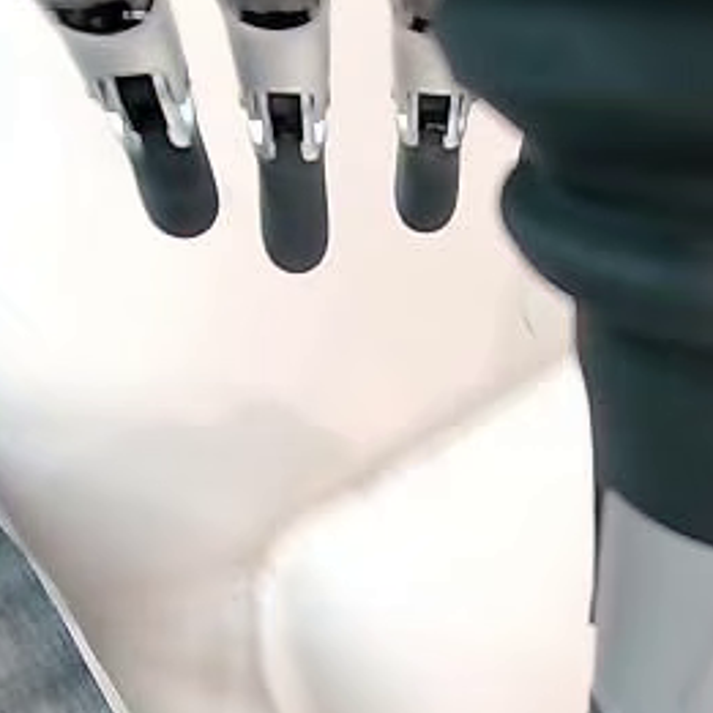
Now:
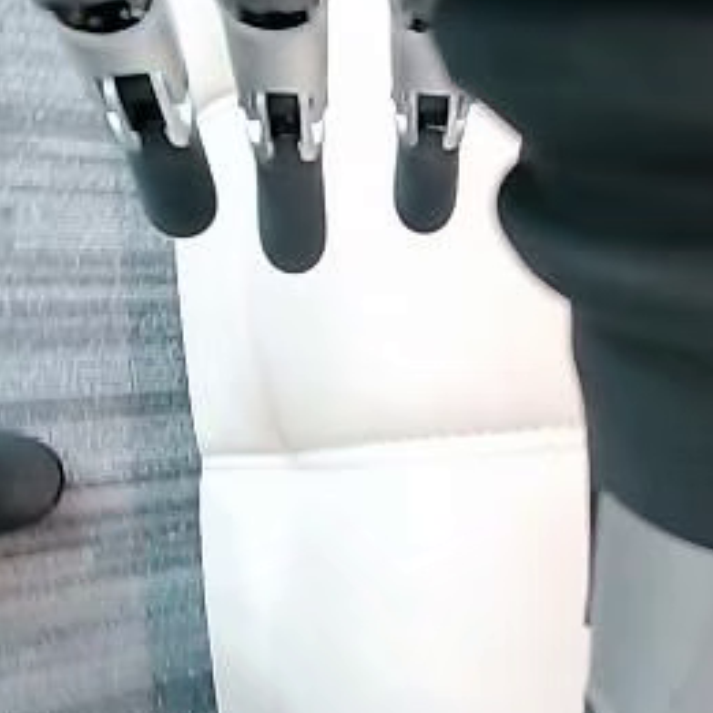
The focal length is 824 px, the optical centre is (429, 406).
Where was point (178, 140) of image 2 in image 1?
on the gripper
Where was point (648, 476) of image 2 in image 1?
on the gripper
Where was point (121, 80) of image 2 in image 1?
on the gripper
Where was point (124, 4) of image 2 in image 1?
on the gripper
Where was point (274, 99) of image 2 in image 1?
on the gripper
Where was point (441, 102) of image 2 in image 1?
on the gripper
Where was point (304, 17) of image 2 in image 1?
on the gripper
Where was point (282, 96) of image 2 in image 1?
on the gripper
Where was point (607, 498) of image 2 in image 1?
on the gripper
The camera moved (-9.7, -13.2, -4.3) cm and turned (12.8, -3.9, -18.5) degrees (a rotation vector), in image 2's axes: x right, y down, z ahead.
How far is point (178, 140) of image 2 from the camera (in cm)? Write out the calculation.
In image 1: it moves with the camera, so can't triangulate
Depth ≈ 14.7 cm
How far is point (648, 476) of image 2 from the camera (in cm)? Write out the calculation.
In image 1: it moves with the camera, so can't triangulate
Depth ≈ 6.1 cm
